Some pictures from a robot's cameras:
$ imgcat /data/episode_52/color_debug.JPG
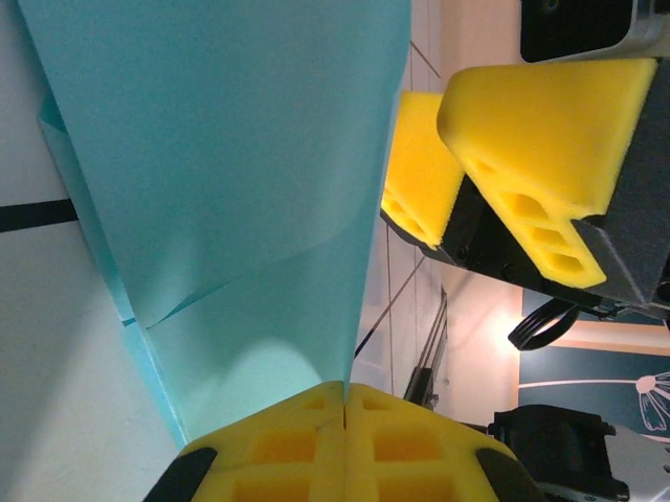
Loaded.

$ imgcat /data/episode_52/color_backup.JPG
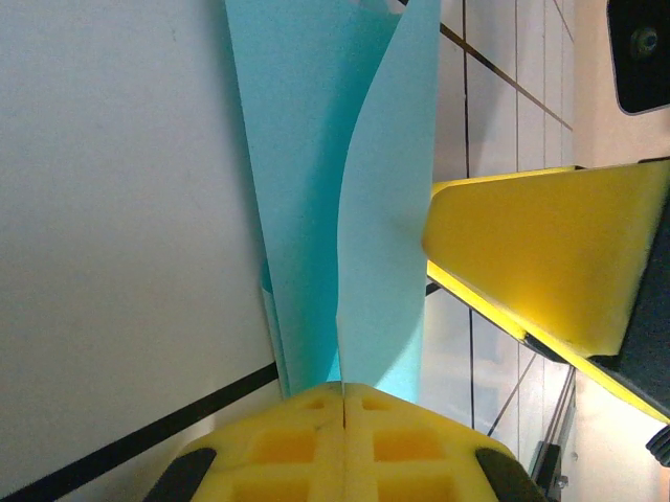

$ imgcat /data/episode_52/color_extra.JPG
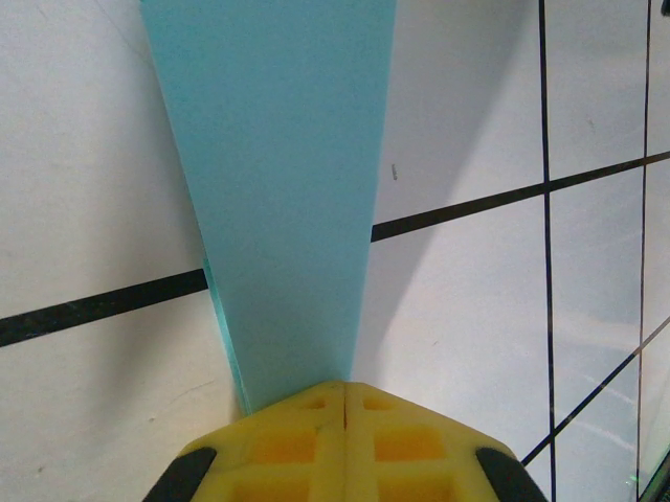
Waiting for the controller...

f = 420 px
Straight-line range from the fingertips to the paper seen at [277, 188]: 50 millimetres.
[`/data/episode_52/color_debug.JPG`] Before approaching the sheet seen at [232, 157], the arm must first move 27 millimetres to the left and 48 millimetres up.
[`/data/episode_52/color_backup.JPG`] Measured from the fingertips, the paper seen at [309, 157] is 57 millimetres away.
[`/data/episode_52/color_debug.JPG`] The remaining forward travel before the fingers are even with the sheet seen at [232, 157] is 33 millimetres.
